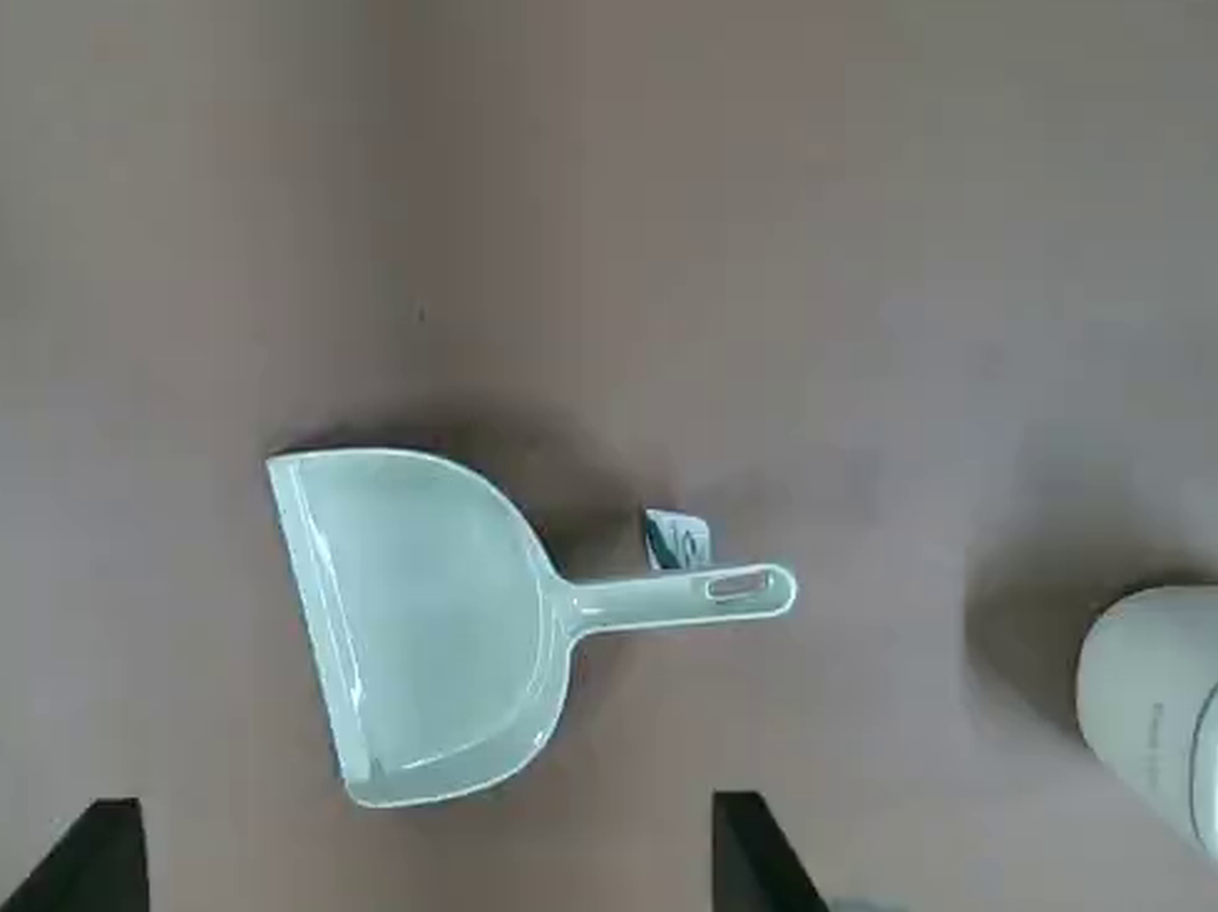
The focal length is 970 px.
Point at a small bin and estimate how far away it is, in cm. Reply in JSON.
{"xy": [1184, 724], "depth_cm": 48.6}
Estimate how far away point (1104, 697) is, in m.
0.556
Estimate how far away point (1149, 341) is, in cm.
56.3
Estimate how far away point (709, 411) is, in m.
0.585
